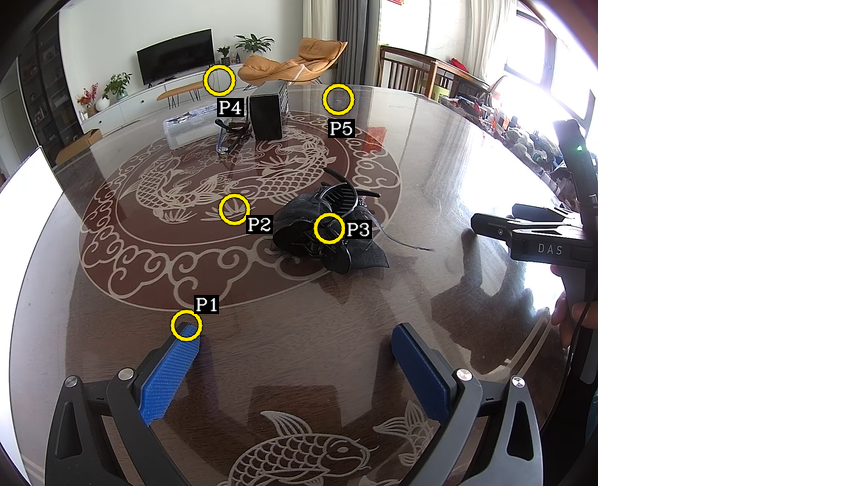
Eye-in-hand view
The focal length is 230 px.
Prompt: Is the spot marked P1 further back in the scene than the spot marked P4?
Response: nope

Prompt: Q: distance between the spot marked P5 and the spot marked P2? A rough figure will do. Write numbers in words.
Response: three hundred seventy-five millimetres

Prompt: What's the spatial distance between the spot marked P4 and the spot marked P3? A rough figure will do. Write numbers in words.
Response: two thousand eight hundred nineteen millimetres

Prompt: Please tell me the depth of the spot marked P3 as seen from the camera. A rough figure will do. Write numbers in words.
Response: one hundred twenty millimetres

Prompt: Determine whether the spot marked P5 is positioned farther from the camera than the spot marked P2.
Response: yep

